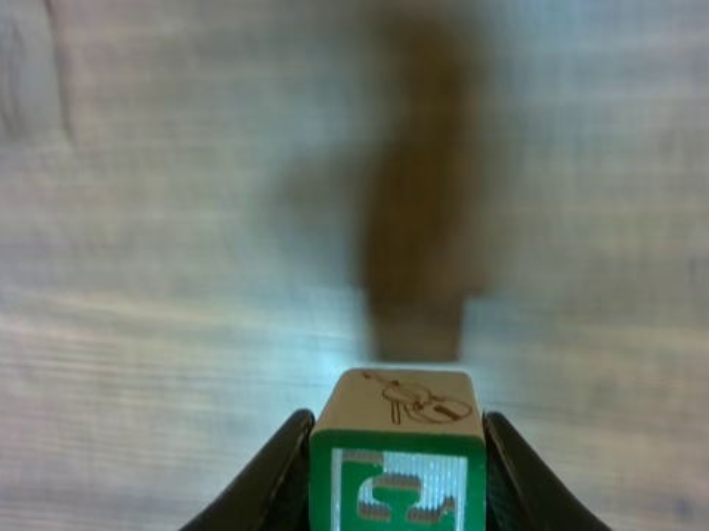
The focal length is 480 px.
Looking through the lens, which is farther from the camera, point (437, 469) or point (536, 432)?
point (536, 432)

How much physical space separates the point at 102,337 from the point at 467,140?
0.346 ft

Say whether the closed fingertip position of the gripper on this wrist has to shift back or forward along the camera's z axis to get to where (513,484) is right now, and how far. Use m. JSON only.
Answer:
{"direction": "back", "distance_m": 0.029}

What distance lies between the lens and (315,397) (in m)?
0.132

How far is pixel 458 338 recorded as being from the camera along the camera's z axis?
0.118m

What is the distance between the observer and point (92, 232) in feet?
0.390

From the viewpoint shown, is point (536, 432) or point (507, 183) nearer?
point (507, 183)

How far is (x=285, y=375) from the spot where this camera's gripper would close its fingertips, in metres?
0.044

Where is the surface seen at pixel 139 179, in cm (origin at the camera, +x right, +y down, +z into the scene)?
(-4.8, -1.9, 11.2)

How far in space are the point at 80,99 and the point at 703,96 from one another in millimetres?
128

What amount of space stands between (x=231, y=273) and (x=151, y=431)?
0.060 m

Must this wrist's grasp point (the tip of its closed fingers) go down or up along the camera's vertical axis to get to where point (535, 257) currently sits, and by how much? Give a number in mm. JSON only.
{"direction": "up", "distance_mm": 36}

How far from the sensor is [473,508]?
75mm

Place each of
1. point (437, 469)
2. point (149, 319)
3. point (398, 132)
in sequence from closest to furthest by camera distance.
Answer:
point (437, 469) → point (398, 132) → point (149, 319)

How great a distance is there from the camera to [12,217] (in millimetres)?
120

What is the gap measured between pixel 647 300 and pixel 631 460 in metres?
0.052

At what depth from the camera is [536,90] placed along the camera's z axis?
3.65 inches

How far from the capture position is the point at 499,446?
75mm

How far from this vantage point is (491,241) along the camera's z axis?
0.350 feet

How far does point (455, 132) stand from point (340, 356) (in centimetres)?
6.3

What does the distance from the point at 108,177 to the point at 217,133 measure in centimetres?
2.9

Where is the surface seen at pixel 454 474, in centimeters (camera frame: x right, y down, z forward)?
(1.6, 3.3, 7.5)

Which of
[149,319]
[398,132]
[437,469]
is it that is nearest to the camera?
[437,469]

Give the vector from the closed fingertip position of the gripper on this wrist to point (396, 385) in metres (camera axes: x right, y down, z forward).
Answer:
(0.000, -0.011, 0.001)

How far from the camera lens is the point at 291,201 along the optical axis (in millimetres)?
109

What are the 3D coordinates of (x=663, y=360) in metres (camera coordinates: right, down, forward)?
(0.078, 0.024, 0.114)

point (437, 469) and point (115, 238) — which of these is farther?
point (115, 238)
